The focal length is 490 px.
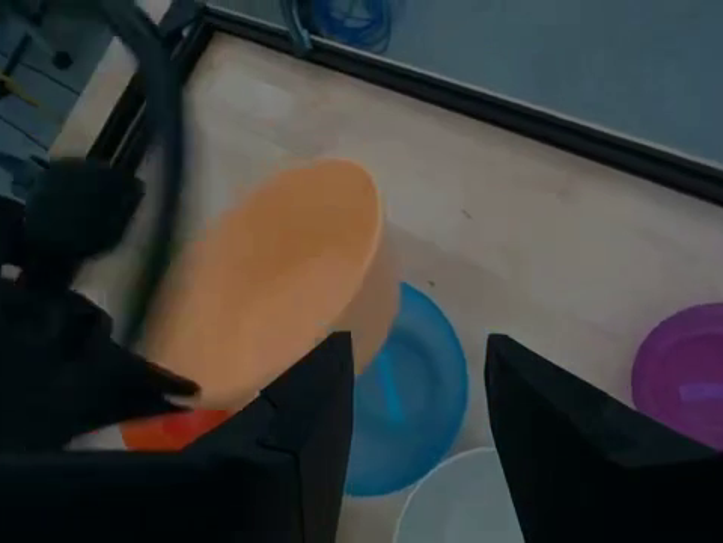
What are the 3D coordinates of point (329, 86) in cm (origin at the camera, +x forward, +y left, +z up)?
(55.6, 3.7, 21.1)

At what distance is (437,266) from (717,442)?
255 millimetres

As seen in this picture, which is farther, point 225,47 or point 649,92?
point 649,92

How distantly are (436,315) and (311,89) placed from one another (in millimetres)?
314

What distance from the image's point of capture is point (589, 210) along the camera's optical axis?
421 mm

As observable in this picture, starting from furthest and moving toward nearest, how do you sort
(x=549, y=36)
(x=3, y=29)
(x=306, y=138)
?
(x=3, y=29), (x=549, y=36), (x=306, y=138)

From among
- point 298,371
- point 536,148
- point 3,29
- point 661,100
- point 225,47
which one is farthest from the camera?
point 3,29

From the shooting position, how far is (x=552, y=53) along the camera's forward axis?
1281 mm

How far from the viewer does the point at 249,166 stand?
1.877 ft

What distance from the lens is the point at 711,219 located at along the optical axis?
1.265 feet

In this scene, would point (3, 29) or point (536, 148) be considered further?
point (3, 29)

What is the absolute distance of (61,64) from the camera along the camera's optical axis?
76.68 inches

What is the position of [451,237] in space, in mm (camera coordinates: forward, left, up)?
(461, -85, 32)

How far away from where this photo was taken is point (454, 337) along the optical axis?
0.413 metres

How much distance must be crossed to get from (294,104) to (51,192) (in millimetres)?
414

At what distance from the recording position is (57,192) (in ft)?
0.626

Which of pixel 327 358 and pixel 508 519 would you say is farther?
pixel 508 519

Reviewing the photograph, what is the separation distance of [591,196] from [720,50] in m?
1.058

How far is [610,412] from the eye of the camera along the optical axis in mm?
66

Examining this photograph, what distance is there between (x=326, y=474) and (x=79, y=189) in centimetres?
17.1

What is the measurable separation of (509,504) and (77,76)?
216.2 cm

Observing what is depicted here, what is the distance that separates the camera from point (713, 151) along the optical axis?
108.4 cm

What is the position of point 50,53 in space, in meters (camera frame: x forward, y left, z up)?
(1.952, 1.253, 0.876)
